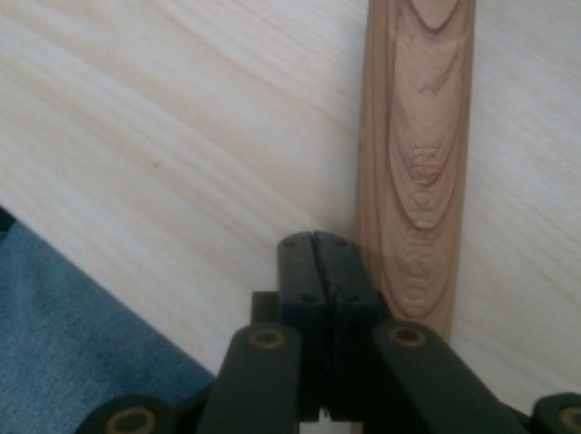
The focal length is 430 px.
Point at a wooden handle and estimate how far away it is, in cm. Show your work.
Location: (417, 60)
Edge pixels: (359, 162), (464, 168)
Size in the image = √((464 − 359)² + (168 − 162)²) = 105 px
True size ≈ 2.4 cm
Distance from the camera = focal length × true size ÷ size in the image = 430 × 2.4 ÷ 105 = 9.8 cm
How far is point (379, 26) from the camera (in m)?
0.097
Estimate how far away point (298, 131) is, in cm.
11.8
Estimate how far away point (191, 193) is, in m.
0.125
